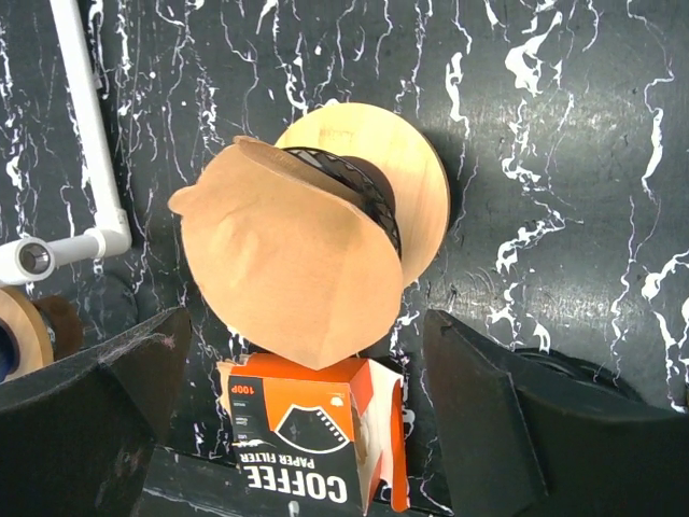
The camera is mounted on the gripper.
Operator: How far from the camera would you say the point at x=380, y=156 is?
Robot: 0.27m
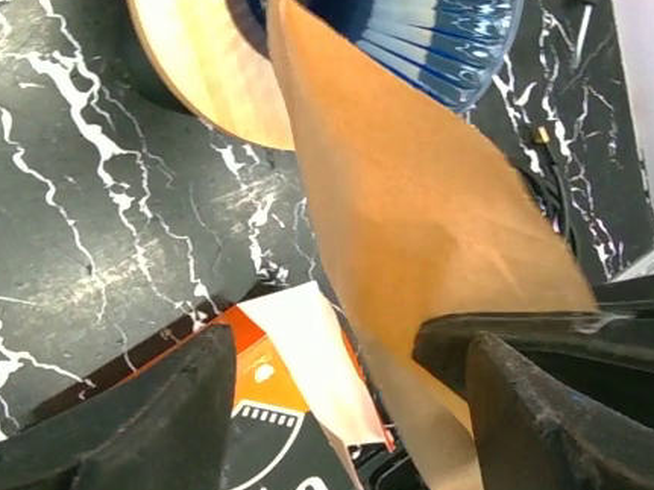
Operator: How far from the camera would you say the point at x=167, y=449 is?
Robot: 0.10m
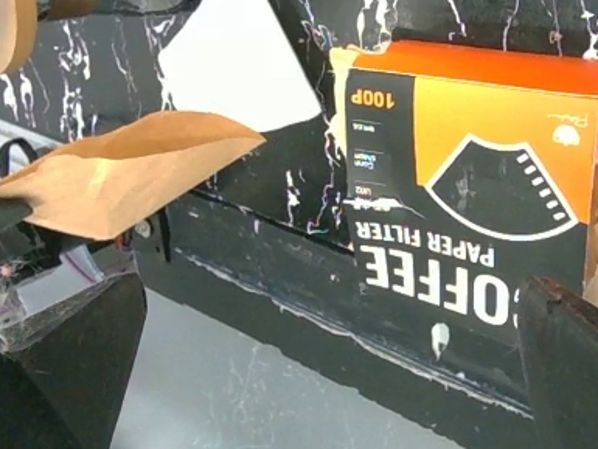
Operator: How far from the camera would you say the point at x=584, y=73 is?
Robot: 0.28m
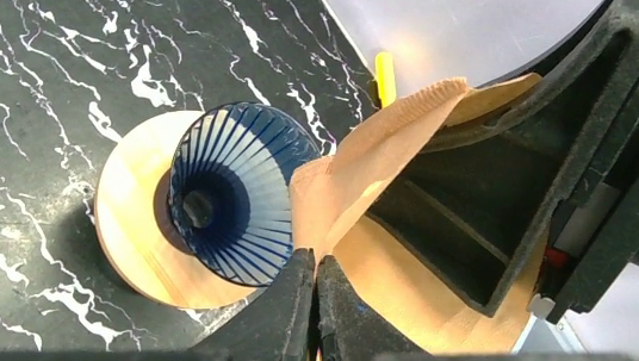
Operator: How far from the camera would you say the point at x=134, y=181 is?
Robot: 0.29m
